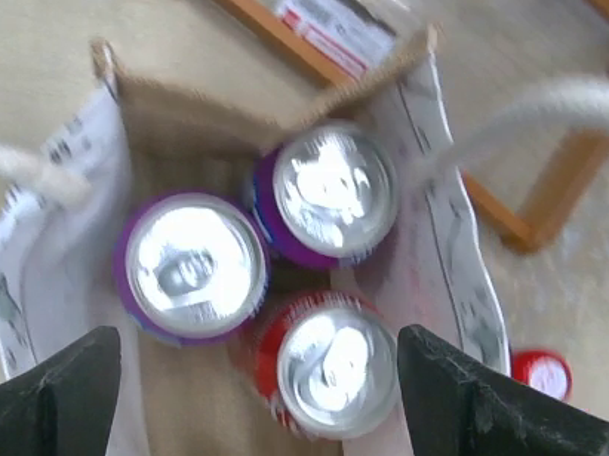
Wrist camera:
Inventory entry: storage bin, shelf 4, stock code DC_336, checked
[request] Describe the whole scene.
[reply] An open bag with a patterned pale lining and rope-like handles holds two purple-sided cans and one red can. Around it on a beige surface are a brown frame-like object, a red-and-white item and a small round red object. Two dark gripper fingers show at the bottom corners.
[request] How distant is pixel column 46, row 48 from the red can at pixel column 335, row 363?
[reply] about 9.5 inches
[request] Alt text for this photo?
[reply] Three drink cans sit inside an open bag, seen from above between dark gripper fingers.
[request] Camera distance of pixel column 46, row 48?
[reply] about 12.9 inches
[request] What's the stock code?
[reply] DC_336
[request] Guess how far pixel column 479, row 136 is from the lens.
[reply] about 7.2 inches
